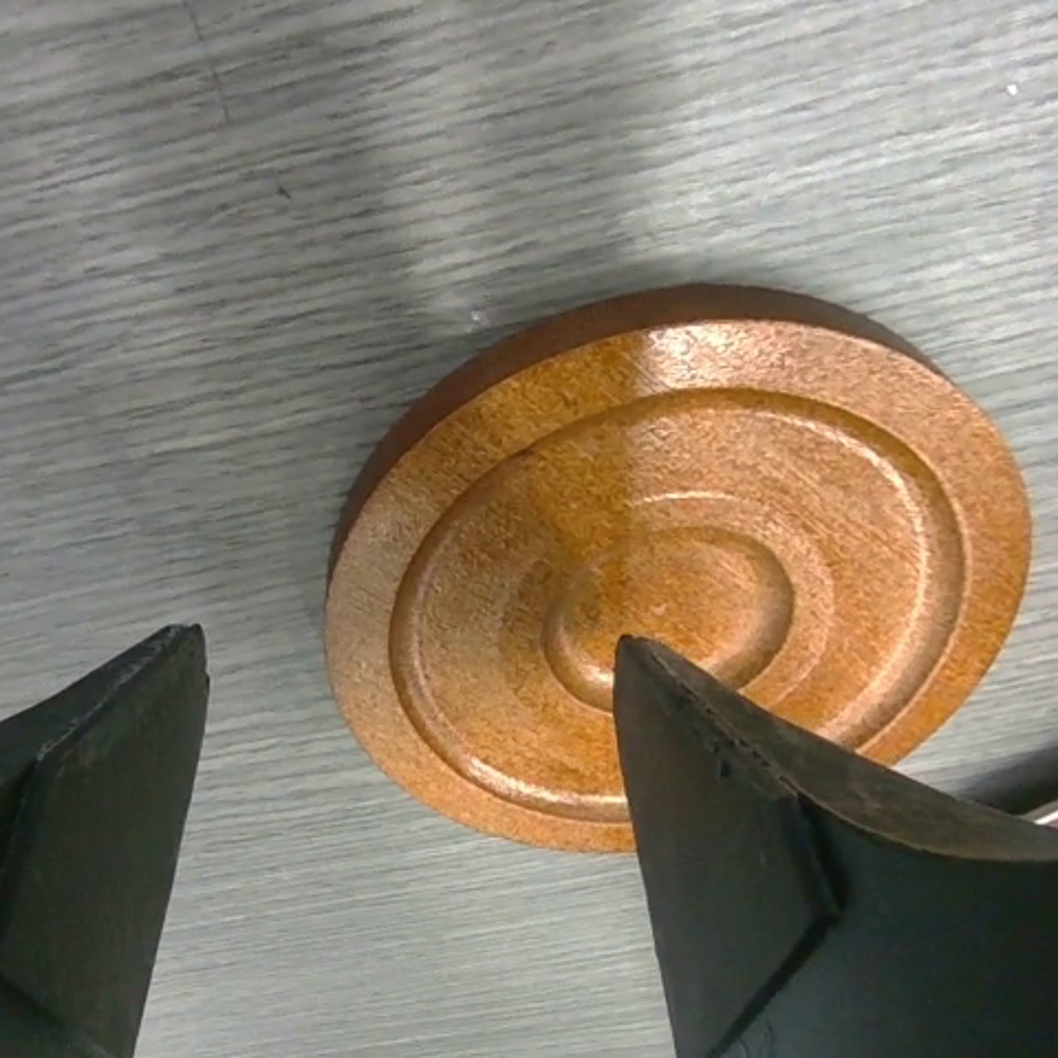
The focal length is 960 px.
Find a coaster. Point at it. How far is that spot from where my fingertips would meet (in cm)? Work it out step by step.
Where the fingertips would meet: at (406, 649), depth ≈ 14.9 cm
Coaster: at (699, 474), depth ≈ 13.7 cm
Ahead = object depth - fingertip depth = 13.7 - 14.9 = -1.2 cm
Right of the fingertips ≈ 4.2 cm
Down from the fingertips ≈ -2.7 cm
Total distance = sqrt(ahead^2 + right^2 + down^2) = sqrt((-1.2)^2 + 4.2^2 + (-2.7)^2) = 5.1 cm
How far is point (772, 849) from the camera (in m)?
0.082
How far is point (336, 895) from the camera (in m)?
0.208
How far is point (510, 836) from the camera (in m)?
0.182
